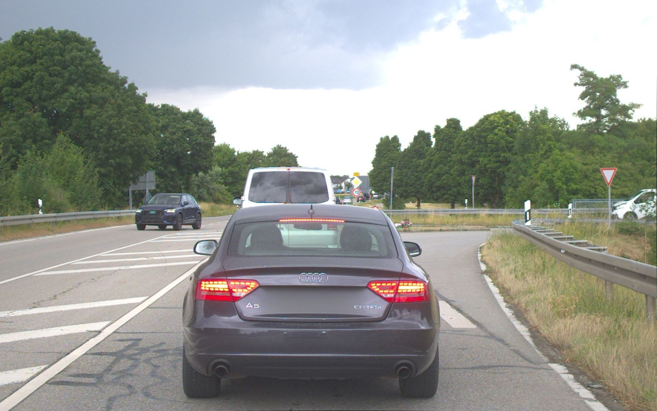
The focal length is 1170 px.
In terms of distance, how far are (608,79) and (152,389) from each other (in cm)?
7172

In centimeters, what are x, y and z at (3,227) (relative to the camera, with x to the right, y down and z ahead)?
(-1052, 85, 3824)

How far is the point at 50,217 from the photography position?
43884 millimetres

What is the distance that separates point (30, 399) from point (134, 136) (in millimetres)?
64370

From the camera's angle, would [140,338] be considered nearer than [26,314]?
Yes

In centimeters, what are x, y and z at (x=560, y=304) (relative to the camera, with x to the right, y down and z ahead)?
(275, 120, 1373)

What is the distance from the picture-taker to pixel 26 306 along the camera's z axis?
15.2 m

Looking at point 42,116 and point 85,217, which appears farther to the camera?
point 42,116

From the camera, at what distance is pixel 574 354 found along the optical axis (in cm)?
1063

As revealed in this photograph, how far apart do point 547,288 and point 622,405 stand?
24.7 ft

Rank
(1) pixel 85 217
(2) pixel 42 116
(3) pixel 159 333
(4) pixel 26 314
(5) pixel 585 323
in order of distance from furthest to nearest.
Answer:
(2) pixel 42 116, (1) pixel 85 217, (4) pixel 26 314, (3) pixel 159 333, (5) pixel 585 323

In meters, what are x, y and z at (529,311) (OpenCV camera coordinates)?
(2.55, 1.37, 14.70)

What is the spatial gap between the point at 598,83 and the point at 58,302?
2586 inches

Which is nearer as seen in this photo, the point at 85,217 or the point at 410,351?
the point at 410,351

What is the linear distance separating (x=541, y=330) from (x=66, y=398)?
6017 millimetres

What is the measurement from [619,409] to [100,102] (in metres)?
67.0

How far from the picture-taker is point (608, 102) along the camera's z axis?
7636cm

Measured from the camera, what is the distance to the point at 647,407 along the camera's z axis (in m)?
7.98

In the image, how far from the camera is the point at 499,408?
326 inches

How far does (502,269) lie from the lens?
21926 mm

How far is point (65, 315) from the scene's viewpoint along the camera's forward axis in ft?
46.6

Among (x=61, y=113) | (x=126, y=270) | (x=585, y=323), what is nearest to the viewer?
(x=585, y=323)

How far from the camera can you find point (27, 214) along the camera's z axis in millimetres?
47210
